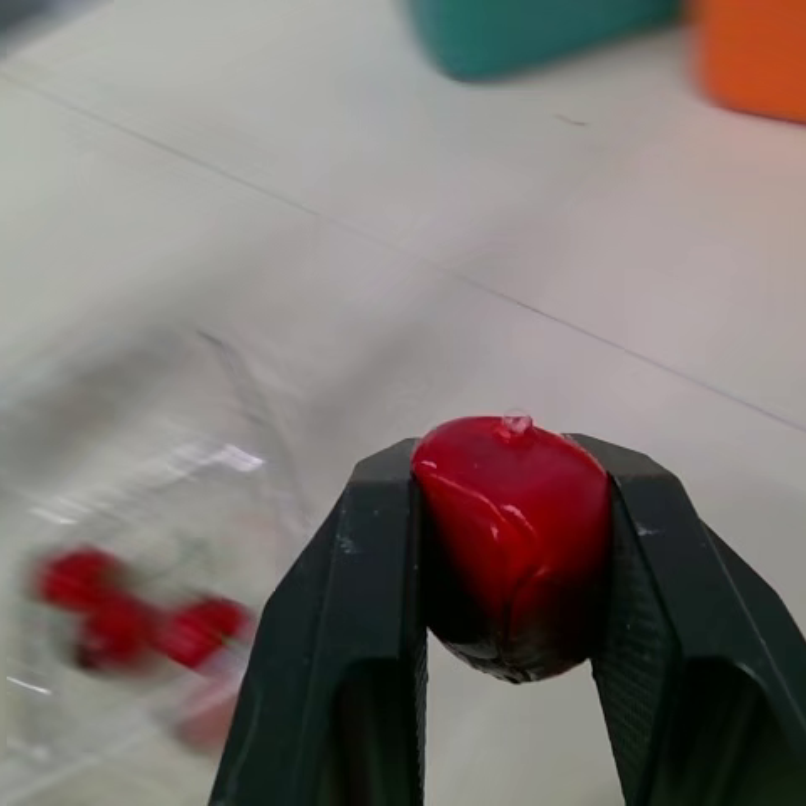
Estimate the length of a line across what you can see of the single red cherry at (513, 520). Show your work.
True size ≈ 3.1 cm
Endpoints: (507, 417), (524, 681)
Size in the image = sqrt((524 - 507)^2 + (681 - 417)^2) = 265 px
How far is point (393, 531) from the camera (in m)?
0.07
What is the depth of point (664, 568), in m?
0.06
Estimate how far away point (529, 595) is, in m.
0.07
